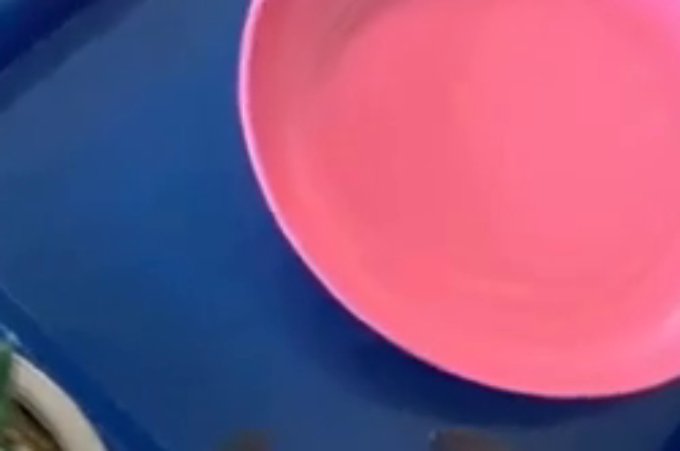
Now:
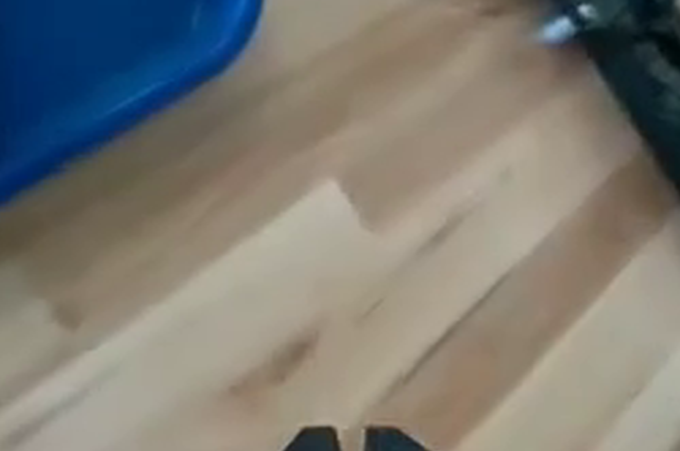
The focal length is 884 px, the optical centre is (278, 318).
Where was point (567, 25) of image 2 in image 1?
out of view
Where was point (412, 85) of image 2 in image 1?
out of view
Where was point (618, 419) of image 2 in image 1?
out of view
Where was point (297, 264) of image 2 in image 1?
out of view
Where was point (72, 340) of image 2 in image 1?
out of view
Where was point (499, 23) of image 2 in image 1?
out of view
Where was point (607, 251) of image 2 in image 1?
out of view
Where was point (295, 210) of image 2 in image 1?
out of view
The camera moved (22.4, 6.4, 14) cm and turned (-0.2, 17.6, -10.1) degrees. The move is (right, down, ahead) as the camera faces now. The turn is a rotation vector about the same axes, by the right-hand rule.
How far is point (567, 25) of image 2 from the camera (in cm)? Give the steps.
In image 1: out of view, so can't triangulate
Estimated depth ~ 48.4 cm
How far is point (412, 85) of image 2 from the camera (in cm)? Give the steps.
In image 1: out of view, so can't triangulate
Estimated depth ~ 43.9 cm
